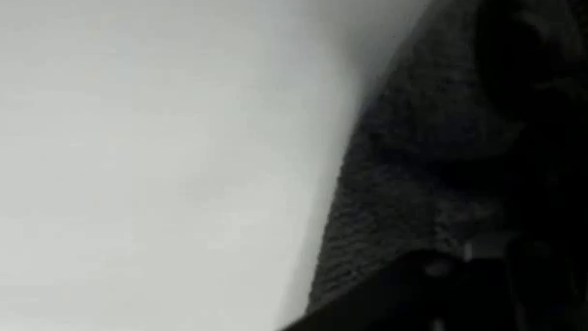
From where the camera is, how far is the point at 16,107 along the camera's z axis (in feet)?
0.591

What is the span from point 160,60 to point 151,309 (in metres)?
0.069

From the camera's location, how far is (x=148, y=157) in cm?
18.1

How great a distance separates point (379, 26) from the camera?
16.0 cm

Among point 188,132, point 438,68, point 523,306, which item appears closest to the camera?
point 523,306

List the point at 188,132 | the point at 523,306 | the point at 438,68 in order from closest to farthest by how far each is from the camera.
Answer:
the point at 523,306 → the point at 438,68 → the point at 188,132

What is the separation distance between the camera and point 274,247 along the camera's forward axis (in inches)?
7.34

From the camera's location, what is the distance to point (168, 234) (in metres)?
0.189

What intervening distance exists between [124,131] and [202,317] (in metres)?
0.055

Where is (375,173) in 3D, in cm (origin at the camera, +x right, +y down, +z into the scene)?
(1.9, 0.2, 16.1)

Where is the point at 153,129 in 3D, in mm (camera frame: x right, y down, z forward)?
(-33, -9, 178)

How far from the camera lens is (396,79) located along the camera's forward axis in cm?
15.7

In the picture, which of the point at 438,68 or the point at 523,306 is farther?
the point at 438,68

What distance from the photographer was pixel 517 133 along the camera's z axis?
0.499ft

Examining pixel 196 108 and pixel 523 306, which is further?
pixel 196 108

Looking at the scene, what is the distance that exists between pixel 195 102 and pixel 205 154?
13mm

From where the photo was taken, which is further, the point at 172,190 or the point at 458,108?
the point at 172,190

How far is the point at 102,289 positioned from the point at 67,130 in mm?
45

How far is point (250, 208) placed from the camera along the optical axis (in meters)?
0.183

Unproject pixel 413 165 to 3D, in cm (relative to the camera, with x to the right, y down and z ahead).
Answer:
(2.7, 0.0, 16.0)

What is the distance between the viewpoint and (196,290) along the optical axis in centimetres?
19.5
